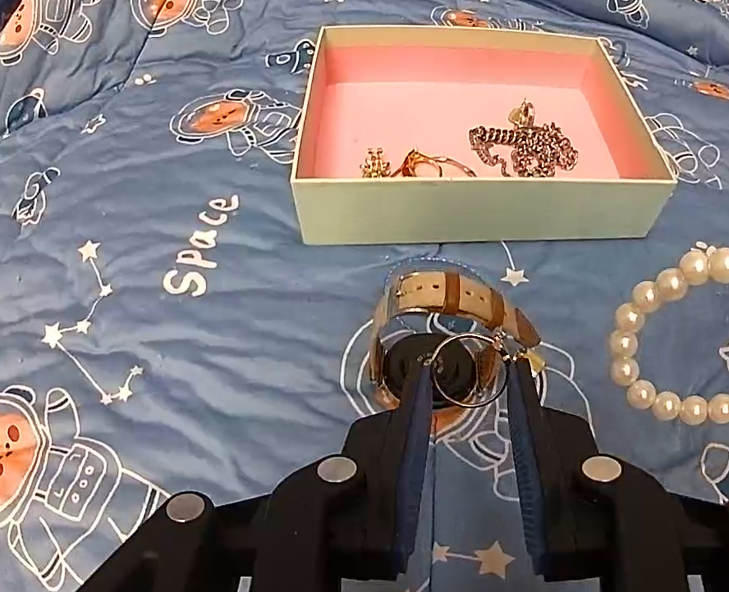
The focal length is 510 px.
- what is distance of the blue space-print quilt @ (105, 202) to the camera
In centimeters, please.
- 28.0 centimeters
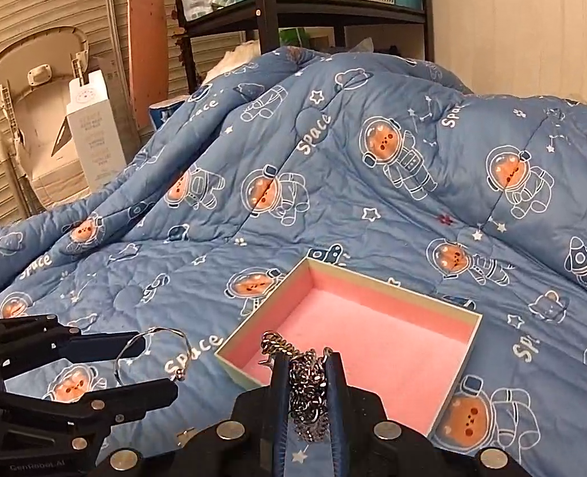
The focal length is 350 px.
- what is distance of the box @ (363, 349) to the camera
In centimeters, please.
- 33.1 centimeters
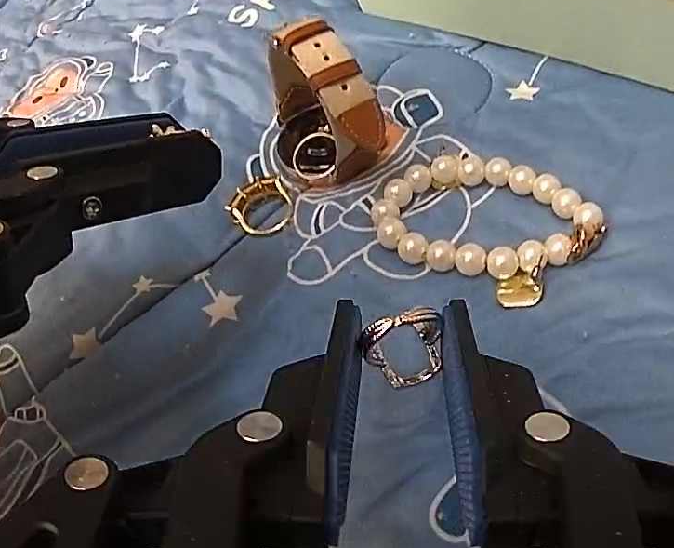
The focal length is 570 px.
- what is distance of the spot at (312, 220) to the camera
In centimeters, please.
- 20.2 centimeters
